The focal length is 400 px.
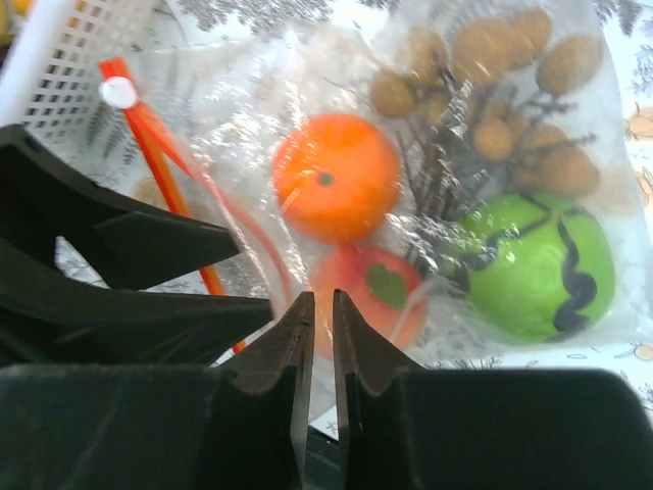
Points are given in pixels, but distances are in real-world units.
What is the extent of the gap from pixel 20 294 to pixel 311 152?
0.142m

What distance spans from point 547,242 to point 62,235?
0.224m

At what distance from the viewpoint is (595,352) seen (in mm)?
249

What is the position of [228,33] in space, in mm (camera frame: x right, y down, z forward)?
(-71, -154, 284)

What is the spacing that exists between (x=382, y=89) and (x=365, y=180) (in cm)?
5.3

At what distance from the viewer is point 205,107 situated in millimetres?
297

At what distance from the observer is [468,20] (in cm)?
24.1

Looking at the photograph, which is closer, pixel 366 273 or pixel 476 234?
pixel 476 234

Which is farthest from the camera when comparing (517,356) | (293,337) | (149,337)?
(517,356)

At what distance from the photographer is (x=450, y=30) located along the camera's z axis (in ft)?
0.802

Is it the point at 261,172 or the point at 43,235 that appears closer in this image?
the point at 43,235

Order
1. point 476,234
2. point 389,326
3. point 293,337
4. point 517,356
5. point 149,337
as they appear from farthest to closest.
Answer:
point 517,356 > point 389,326 > point 476,234 > point 149,337 > point 293,337

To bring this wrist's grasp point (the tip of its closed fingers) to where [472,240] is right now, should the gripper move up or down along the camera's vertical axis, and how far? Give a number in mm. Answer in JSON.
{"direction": "up", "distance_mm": 24}

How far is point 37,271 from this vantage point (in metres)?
0.125

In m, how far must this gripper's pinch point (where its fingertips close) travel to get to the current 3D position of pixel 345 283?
0.080

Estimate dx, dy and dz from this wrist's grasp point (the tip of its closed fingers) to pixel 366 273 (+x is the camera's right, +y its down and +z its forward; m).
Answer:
(0.024, -0.006, 0.076)

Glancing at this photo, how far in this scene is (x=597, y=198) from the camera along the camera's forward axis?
0.777 feet

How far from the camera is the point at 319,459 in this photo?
12.45 inches

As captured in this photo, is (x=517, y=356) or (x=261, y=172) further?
(x=261, y=172)

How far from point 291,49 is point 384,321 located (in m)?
0.192

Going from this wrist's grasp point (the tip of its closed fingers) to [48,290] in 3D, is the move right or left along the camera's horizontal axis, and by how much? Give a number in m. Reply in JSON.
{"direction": "left", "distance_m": 0.086}

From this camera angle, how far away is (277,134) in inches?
11.22

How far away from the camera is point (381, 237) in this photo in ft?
0.747

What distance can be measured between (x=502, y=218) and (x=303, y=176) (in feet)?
0.332

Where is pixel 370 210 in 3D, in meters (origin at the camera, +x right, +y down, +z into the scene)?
(0.023, -0.021, 0.215)

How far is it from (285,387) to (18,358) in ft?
0.336

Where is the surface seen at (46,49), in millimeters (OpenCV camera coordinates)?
(-150, -107, 212)
